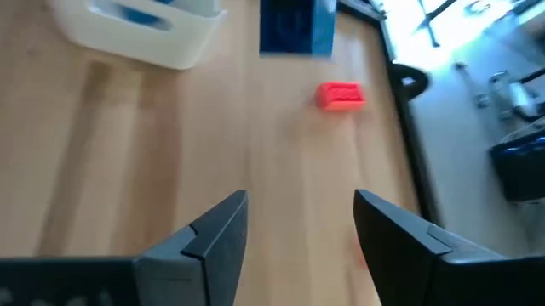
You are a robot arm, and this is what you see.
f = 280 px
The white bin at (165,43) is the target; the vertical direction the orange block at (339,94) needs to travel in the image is up.
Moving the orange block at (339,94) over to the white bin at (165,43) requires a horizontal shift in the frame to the left.
